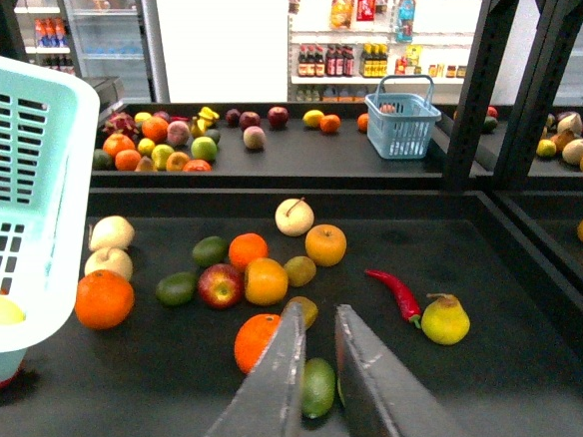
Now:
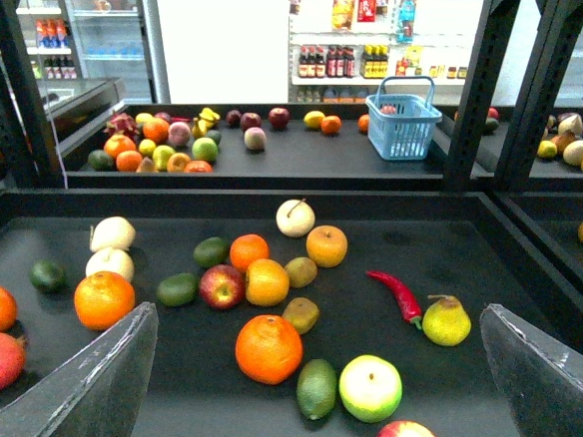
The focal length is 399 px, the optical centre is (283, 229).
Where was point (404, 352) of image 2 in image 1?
[403, 351]
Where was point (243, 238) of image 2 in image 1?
[241, 238]
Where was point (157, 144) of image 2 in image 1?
[156, 143]
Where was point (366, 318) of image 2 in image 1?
[365, 317]
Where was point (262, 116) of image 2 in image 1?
[261, 115]
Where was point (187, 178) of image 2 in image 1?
[186, 177]
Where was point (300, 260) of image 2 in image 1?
[299, 259]
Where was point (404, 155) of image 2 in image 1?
[403, 154]
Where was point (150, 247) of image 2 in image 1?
[148, 247]
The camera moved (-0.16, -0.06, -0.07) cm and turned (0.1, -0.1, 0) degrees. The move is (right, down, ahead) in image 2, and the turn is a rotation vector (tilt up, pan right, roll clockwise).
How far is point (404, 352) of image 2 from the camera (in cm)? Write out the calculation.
Same point in image 1: (403, 351)
Lens distortion: small
Corrected for the turn = (403, 351) rotated by (-0.1, 0.1, 0) degrees = (404, 352)
Parallax in x = 404 − 404 = 0 px, too small to triangulate
Estimated depth ≈ 64.6 cm
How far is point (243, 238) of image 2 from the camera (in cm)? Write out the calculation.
Same point in image 1: (241, 238)
Lens distortion: small
Corrected for the turn = (241, 238) rotated by (-0.1, 0.1, 0) degrees = (242, 239)
Parallax in x = 242 − 243 = -1 px, too small to triangulate
Estimated depth ≈ 82.3 cm
